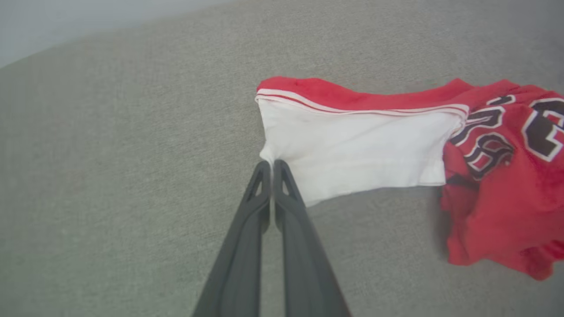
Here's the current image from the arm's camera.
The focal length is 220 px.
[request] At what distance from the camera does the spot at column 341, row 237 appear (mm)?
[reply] 187 mm
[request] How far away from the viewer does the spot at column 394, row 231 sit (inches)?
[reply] 7.5 in
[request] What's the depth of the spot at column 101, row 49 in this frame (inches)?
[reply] 11.0 in
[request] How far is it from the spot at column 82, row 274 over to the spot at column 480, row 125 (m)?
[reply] 0.348 m
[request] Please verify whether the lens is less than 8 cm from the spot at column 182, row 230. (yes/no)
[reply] no
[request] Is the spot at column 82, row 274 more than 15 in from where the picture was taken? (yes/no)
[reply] no
